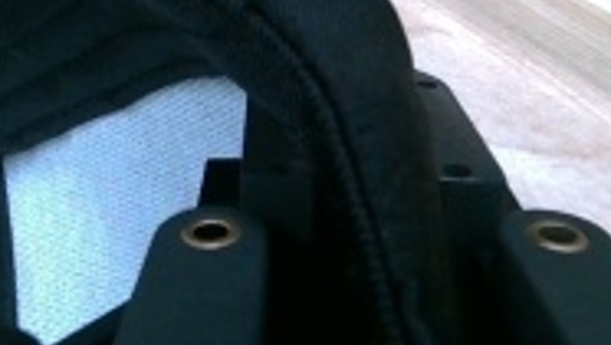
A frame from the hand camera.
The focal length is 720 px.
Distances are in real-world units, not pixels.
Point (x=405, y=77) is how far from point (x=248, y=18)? Around 3.4 cm, point to point.
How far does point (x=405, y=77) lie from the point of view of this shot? Looks like 9.4 cm.
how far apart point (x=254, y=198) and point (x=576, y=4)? roughly 12.6 cm
